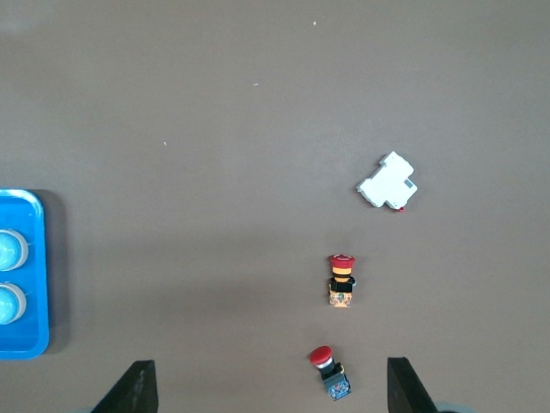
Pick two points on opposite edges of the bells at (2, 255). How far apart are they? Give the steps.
True size: about 6.1 cm
Edge pixels: (2, 229), (2, 270)
Size in pixels = 270 - 229 = 41 px
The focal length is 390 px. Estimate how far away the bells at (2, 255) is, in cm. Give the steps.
Depth = focal length * true size / size in pixels = 390 * 6.1 / 41 = 58.0 cm
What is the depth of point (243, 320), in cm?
63.0
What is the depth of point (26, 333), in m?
0.626
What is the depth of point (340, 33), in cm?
59.5
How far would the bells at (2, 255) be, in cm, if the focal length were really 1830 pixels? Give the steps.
Depth = focal length * true size / size in pixels = 1830 * 6.1 / 41 = 272.3 cm
